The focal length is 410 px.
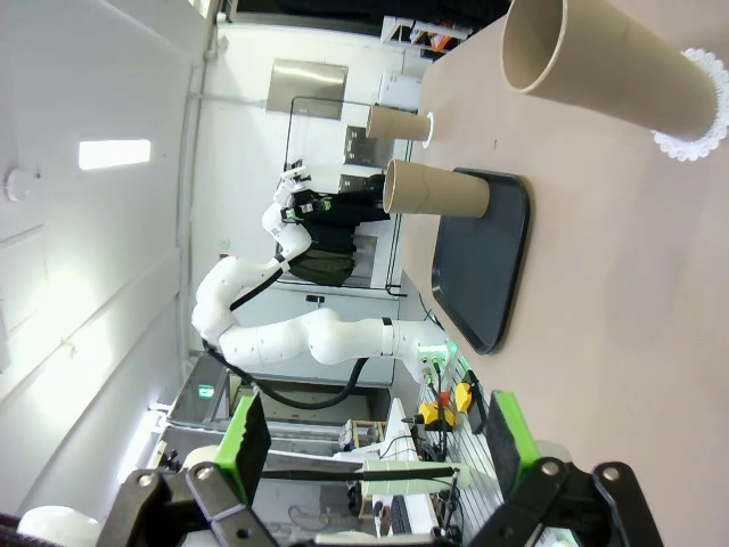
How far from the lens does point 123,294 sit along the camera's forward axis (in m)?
2.769

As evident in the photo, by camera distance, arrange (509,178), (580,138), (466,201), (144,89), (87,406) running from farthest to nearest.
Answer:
(144,89)
(87,406)
(466,201)
(509,178)
(580,138)

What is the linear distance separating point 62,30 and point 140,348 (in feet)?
8.716

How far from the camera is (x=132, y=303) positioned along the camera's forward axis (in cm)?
294.8

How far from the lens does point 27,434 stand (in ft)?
5.085

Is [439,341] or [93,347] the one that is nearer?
[439,341]

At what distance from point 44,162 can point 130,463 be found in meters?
2.530

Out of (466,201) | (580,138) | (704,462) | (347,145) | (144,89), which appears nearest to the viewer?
(704,462)

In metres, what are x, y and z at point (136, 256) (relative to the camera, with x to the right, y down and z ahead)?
(-1.869, -0.235, 2.977)

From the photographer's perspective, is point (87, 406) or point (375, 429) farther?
point (375, 429)

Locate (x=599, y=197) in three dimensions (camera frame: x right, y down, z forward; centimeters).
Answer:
(23.2, -8.8, 36.2)

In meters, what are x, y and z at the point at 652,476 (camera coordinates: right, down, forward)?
(0.229, 0.154, 0.251)

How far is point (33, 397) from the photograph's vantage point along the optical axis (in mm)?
1649

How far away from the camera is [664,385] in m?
0.260

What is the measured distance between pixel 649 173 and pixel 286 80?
427.0 cm

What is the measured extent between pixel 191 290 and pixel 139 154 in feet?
6.380

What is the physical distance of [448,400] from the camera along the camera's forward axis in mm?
1068

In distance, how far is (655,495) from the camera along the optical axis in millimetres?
241

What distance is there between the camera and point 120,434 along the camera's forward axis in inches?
109.70

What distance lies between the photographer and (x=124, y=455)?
2.828 meters

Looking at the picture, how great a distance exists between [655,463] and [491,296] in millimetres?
373

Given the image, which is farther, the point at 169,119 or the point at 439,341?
the point at 169,119

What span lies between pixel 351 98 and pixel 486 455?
3.938 metres
